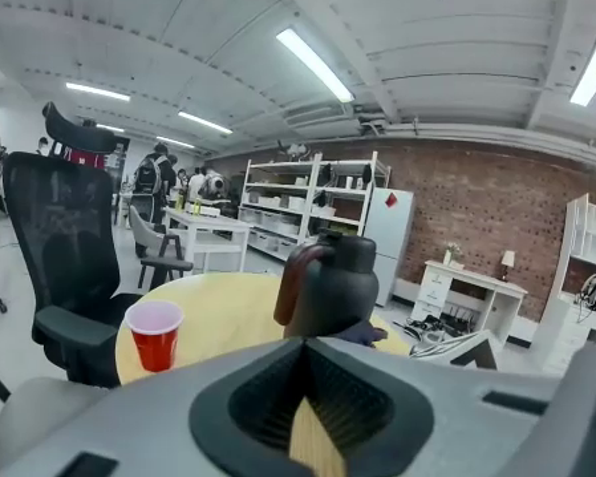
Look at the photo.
Find the distance between the point at (236, 172) and the camera. (in meters) Tell me briefly. 5.62 m.
Find the distance between the point at (239, 263) and the camera. (in meters) Tell me briefly. 1.81 m.
Find the distance between the point at (260, 118) and the camera. (in meters) Tell me briefly. 3.89 m.
Find the distance between the point at (458, 199) and the camera. (in meters) Tell me briefly. 2.31 m.
Find the distance between the point at (317, 186) and the camera. (in meters) Tell me briefly. 3.18 m.
Find the distance between the point at (259, 136) and the camera. (in meters) Tell me briefly. 5.04 m.
